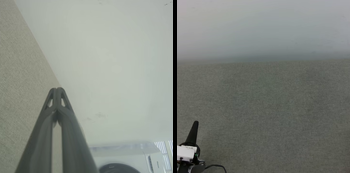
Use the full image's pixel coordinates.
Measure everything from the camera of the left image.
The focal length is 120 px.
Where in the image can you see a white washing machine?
(125, 158)

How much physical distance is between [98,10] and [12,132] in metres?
0.542

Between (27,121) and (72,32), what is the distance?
1.509ft

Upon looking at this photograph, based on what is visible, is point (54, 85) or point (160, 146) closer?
point (54, 85)

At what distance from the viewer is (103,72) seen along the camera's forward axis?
0.707m

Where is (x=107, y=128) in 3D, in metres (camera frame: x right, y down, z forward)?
(0.173, 0.366, 1.085)

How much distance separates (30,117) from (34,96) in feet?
0.174

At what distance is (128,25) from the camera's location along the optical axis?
21.98 inches

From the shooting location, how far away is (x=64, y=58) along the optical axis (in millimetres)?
621

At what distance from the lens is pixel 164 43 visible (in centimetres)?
63.6

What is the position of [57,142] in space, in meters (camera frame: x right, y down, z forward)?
(-0.080, 0.158, 0.325)

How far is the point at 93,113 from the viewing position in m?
0.943

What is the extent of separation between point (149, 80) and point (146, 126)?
0.499 m

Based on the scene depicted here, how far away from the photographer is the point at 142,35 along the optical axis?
1.958 ft

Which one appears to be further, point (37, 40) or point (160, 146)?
point (160, 146)

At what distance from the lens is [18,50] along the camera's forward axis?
0.789 ft

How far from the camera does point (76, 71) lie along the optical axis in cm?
68.3

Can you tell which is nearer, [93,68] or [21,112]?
[21,112]
